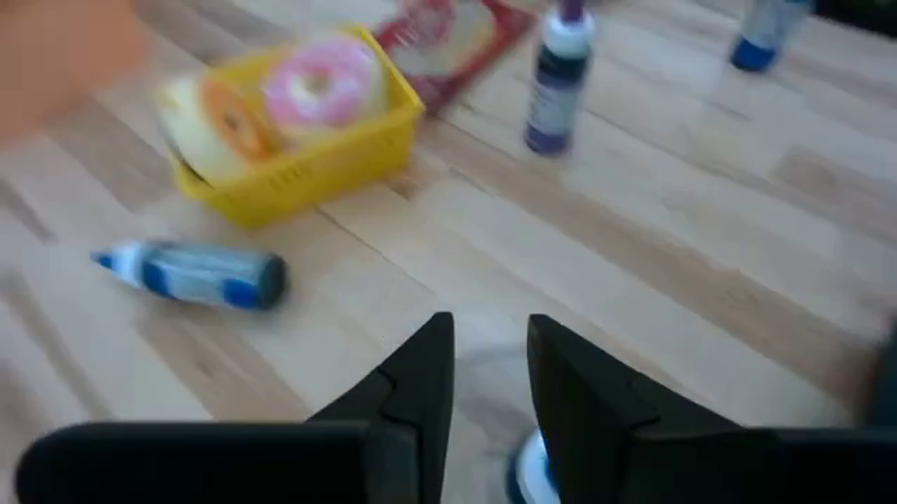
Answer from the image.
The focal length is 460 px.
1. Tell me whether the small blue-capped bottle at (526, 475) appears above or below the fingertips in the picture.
below
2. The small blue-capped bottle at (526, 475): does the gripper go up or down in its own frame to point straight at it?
down
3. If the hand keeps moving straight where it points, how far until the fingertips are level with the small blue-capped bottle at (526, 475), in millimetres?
68 millimetres
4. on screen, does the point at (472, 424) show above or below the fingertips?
below
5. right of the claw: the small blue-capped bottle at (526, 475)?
yes
